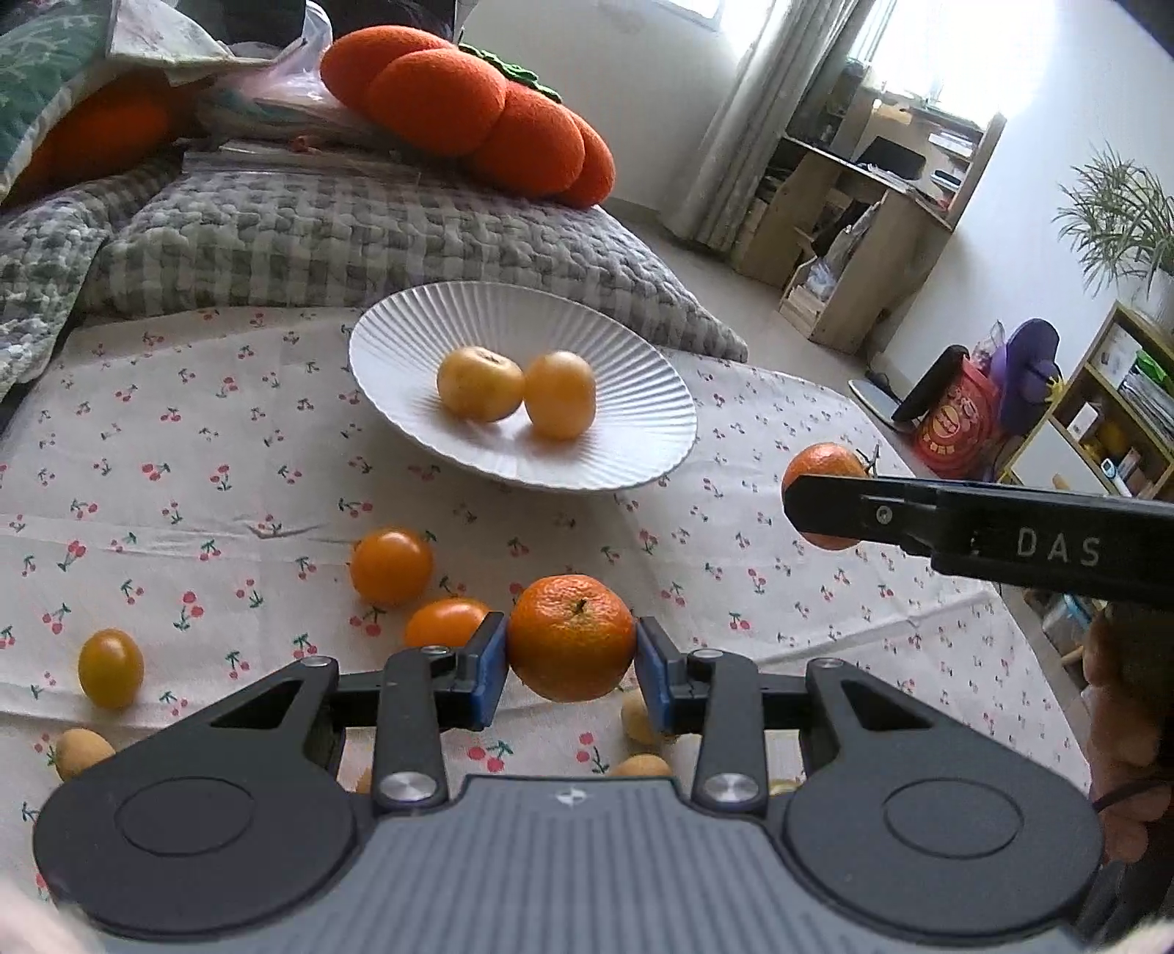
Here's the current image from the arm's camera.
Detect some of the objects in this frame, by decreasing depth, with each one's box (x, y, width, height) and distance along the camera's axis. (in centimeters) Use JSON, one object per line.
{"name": "wooden desk", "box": [735, 143, 217, 211], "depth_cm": 156.6}
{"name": "orange pumpkin cushion", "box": [555, 110, 61, 98], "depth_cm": 52.7}
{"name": "orange pumpkin cushion", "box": [470, 83, 116, 115], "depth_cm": 44.3}
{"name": "orange pumpkin cushion", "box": [364, 46, 150, 112], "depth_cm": 38.4}
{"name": "white plate", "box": [349, 282, 348, 210], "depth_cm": 33.1}
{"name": "yellow round fruit", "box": [524, 352, 73, 88], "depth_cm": 30.6}
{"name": "gray plaid cushion", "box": [79, 167, 668, 194], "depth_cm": 29.9}
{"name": "yellow round fruit", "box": [436, 346, 89, 77], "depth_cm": 28.9}
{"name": "orange tomato", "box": [350, 528, 83, 79], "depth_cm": 21.6}
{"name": "orange tomato", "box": [403, 597, 87, 51], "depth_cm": 20.4}
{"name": "yellow round fruit", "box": [608, 754, 65, 23], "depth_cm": 19.0}
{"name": "orange tomato", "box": [781, 443, 88, 107], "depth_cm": 16.9}

